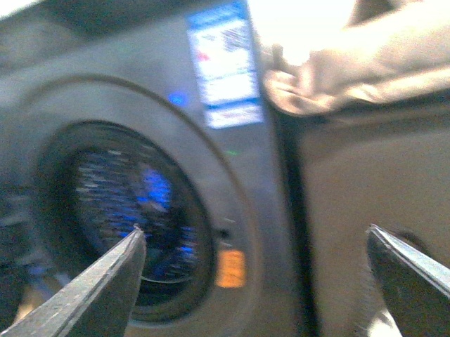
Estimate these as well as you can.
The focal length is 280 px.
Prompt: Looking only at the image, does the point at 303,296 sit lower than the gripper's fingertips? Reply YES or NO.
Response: YES.

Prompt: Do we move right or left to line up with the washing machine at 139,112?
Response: Left, that's it.

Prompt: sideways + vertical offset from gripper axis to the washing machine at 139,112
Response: Move 4.9 inches left and 1.9 inches down.

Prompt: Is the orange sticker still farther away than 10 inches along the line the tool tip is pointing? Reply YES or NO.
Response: NO

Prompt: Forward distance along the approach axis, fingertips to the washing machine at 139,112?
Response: About 11.4 inches along the axis.

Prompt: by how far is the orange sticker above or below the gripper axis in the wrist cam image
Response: You need 9.5 inches down.

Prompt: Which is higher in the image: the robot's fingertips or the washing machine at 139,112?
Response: In the image, the washing machine at 139,112 appears higher than the robot's fingertips.

